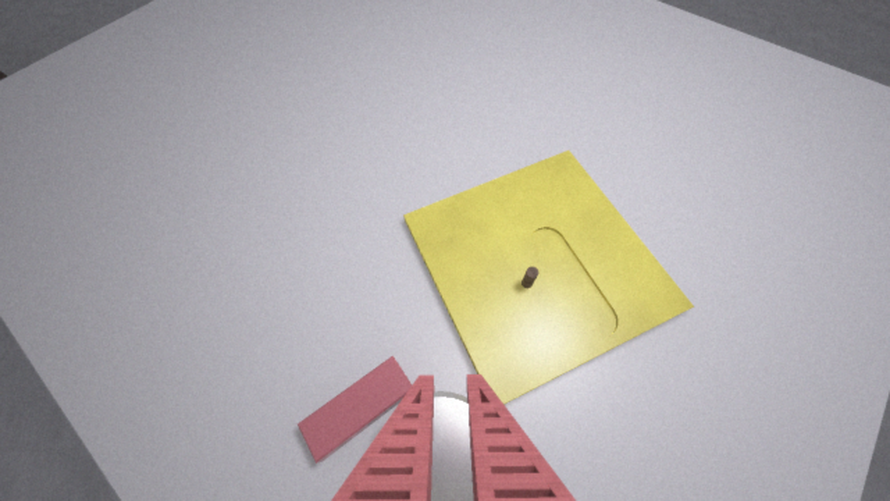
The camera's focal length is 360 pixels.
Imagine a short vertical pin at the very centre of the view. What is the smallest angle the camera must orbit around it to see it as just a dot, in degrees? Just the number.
26

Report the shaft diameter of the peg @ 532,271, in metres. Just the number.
0.009

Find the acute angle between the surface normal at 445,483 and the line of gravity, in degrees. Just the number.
0

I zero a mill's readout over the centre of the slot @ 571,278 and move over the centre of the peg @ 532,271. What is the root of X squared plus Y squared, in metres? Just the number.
0.037

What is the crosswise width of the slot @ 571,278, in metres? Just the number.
0.031

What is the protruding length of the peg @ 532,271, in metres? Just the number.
0.024

